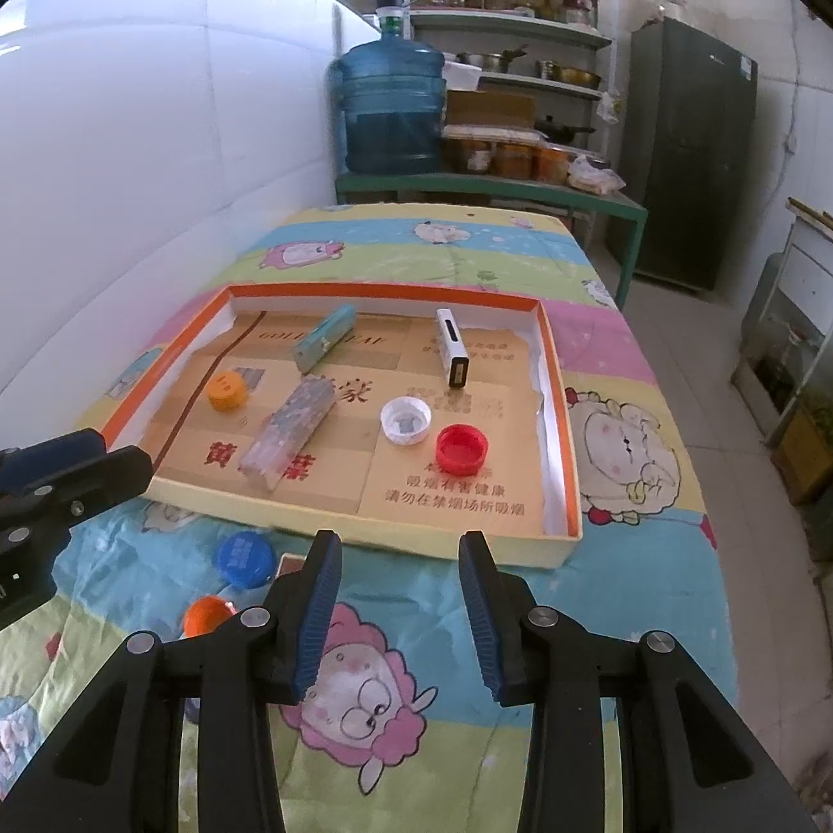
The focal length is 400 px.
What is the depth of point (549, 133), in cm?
144.8
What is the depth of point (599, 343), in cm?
32.9
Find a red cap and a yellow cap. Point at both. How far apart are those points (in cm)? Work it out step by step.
Red cap: pixel (461, 446), depth ≈ 23.9 cm
Yellow cap: pixel (226, 389), depth ≈ 26.1 cm
Offset across the image ≈ 16.6 cm
Depth offset = 26.1 - 23.9 = 2.2 cm
Total distance = sqrt(offset across the image^2 + depth offset^2) = sqrt(16.6^2 + 2.2^2) = 16.7 cm
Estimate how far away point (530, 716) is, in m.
0.139
